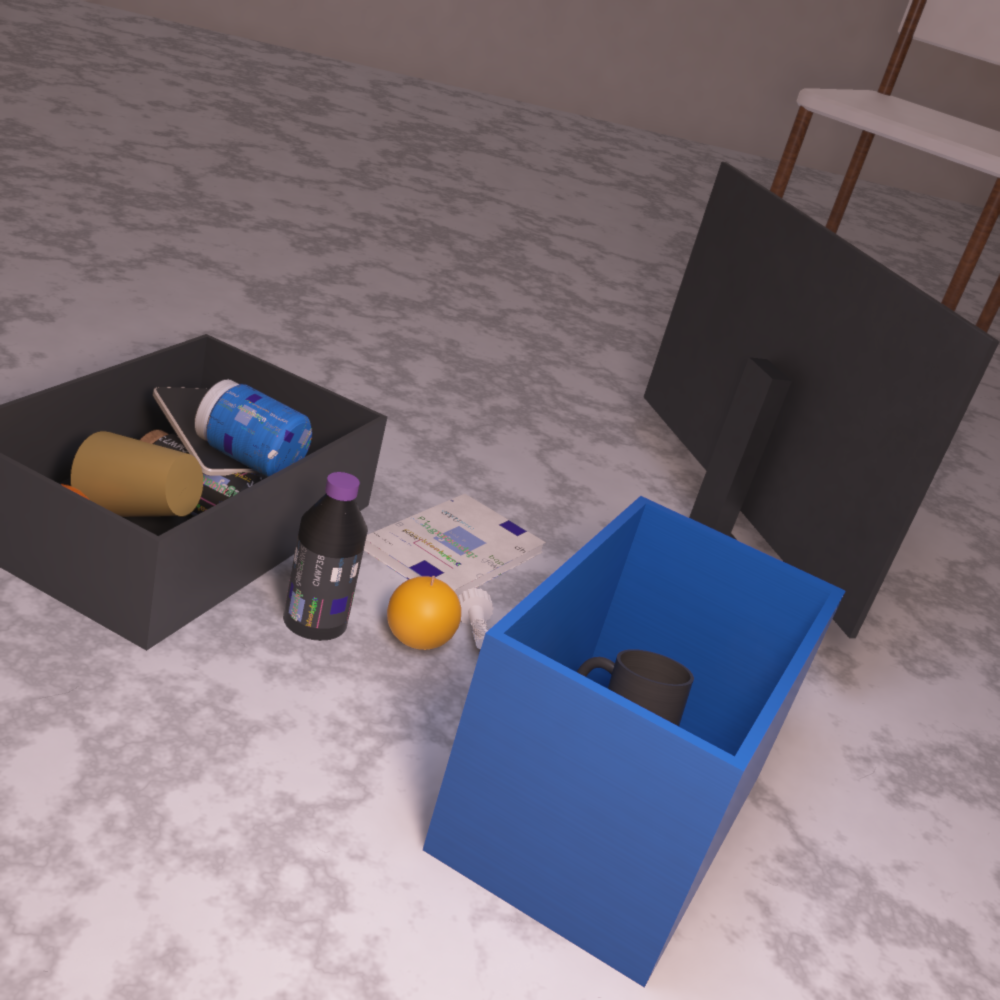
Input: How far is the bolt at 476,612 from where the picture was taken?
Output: 46.4in.
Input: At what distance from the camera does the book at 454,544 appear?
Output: 51.4in.
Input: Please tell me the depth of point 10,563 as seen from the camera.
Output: 42.9in.
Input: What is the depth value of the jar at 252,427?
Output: 46.0in.
